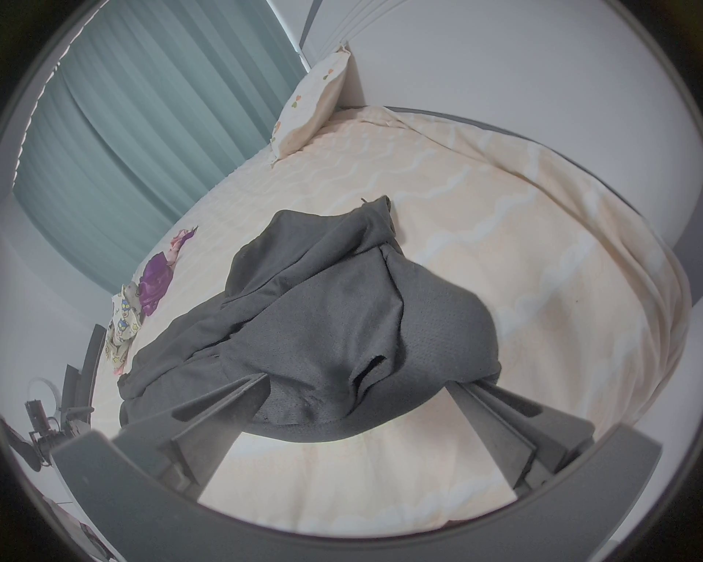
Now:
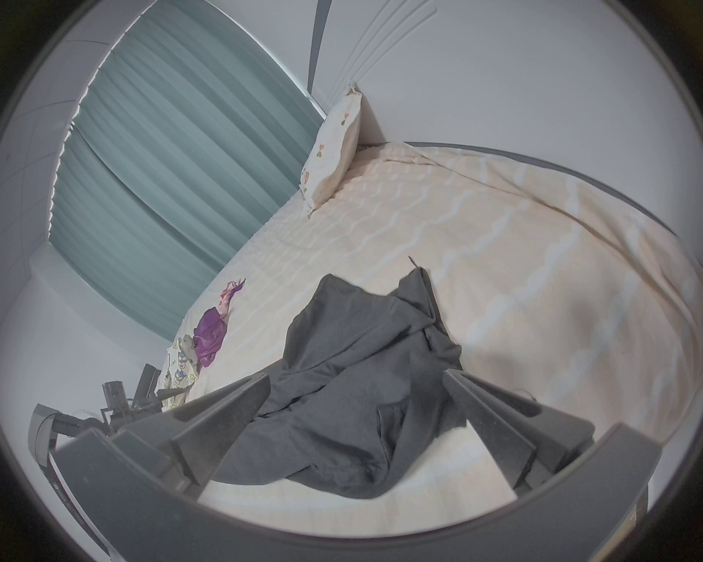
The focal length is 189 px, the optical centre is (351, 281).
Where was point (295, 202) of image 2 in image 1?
[262, 154]
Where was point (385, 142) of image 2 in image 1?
[364, 105]
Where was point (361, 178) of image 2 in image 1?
[333, 134]
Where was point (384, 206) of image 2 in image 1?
[348, 158]
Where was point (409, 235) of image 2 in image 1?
[366, 181]
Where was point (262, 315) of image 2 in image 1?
[208, 257]
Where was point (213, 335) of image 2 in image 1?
[157, 281]
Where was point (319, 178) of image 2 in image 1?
[289, 128]
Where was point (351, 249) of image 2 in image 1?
[306, 192]
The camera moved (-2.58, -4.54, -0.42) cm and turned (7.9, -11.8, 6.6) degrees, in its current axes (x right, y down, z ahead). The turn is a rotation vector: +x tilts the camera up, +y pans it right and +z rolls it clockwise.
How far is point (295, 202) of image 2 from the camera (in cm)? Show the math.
Match in image 1: (262, 154)
Lens distortion: too large to triangulate
Estimated depth ≈ 91.0 cm
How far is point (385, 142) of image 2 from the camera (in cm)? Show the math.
Match in image 1: (364, 105)
Lens distortion: too large to triangulate
Estimated depth ≈ 56.0 cm
